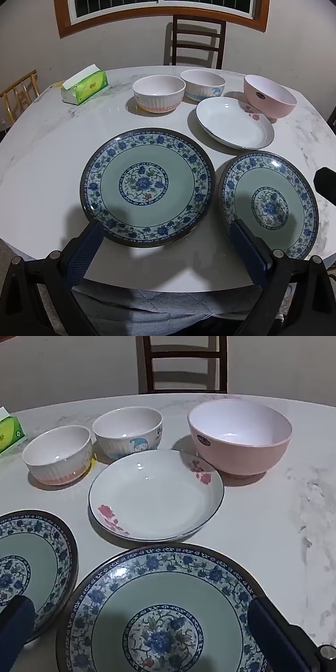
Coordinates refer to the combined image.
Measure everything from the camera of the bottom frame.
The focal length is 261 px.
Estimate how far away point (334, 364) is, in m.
0.861
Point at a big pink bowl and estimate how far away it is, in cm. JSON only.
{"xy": [239, 436], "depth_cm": 39.2}
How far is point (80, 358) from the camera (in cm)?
104.8
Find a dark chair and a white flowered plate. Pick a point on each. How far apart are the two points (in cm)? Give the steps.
Dark chair: pixel (182, 350), depth ≈ 98.9 cm
White flowered plate: pixel (154, 496), depth ≈ 35.8 cm
Difference in the image plane ≈ 75.6 cm
Depth difference = 98.9 - 35.8 = 63.1 cm
Total distance = √(difference in the image plane² + depth difference²) = √(75.6² + 63.1²) = 98.5 cm
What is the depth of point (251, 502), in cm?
32.7
